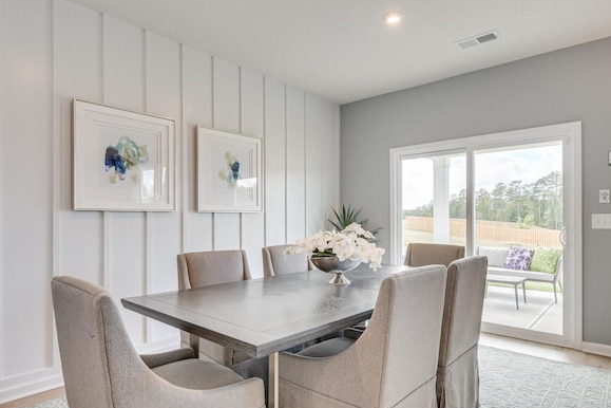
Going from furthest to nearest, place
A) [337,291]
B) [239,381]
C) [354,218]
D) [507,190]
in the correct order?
[354,218] → [507,190] → [337,291] → [239,381]

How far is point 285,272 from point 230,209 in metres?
1.03

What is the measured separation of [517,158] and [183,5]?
3249 mm

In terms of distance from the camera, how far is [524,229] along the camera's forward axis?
12.1 feet

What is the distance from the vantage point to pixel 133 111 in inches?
119

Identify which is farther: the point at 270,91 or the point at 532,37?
the point at 270,91

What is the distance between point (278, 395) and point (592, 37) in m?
3.70

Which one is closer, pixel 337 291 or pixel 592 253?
pixel 337 291

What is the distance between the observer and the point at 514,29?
3.07 meters

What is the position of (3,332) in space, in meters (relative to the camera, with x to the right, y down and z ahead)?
(-1.88, 0.80, 2.38)

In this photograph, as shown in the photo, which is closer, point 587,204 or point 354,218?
point 587,204

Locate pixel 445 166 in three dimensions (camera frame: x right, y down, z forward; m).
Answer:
(1.55, -0.41, 4.27)

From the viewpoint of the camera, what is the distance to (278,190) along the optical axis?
4.27m

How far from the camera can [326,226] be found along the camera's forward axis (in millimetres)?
4943

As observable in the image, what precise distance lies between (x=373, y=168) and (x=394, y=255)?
1.10 m

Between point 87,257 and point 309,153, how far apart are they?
2718 millimetres

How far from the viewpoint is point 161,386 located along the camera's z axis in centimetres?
117

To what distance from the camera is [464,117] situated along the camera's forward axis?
406 centimetres

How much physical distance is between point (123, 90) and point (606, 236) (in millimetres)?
4091

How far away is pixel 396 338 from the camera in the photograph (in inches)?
55.7

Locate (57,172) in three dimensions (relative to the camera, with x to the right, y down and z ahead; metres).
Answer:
(-1.69, -0.21, 2.63)

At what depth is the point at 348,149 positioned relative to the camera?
5.08 meters

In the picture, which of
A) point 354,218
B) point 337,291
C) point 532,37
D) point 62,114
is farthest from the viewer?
point 354,218
